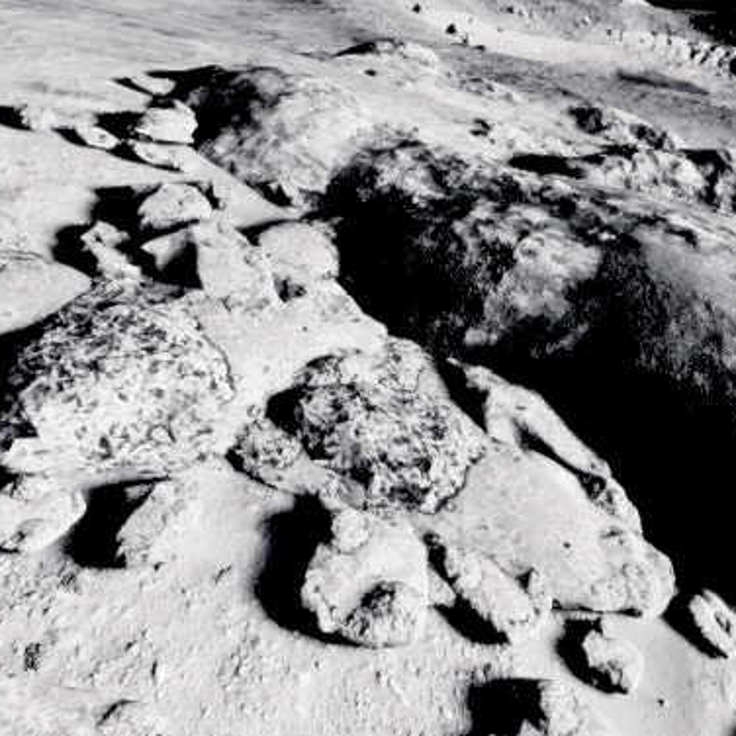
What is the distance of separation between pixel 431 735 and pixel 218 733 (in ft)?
3.94

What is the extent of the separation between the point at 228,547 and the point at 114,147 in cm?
627

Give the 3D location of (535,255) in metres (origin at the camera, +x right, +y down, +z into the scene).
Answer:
(2.06, -1.39, 7.35)

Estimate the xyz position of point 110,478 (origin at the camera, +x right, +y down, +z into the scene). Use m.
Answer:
(-1.64, 0.69, 4.45)

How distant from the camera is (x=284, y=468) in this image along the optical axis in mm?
4873

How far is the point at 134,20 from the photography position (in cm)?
1962

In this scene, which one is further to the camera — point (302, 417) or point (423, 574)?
point (302, 417)

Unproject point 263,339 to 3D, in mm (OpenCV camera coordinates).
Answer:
(-866, -275, 5586)

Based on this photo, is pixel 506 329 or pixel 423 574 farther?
pixel 506 329

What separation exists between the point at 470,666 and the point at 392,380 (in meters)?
2.62

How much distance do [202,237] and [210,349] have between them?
5.43 ft

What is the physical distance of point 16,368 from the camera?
14.7ft

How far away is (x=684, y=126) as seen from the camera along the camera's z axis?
39893 millimetres

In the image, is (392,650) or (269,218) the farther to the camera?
(269,218)

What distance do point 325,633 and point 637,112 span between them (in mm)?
47488

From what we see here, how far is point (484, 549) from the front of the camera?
475 centimetres

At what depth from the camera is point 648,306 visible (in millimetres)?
6753

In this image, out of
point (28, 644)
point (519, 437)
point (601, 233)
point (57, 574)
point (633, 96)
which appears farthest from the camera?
point (633, 96)

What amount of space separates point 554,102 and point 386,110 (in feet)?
68.3

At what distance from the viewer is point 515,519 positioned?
194 inches

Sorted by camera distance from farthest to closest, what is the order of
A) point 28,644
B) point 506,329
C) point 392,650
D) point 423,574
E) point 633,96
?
point 633,96
point 506,329
point 423,574
point 392,650
point 28,644

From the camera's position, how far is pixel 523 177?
9882mm

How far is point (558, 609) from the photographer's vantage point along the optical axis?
4.93 meters
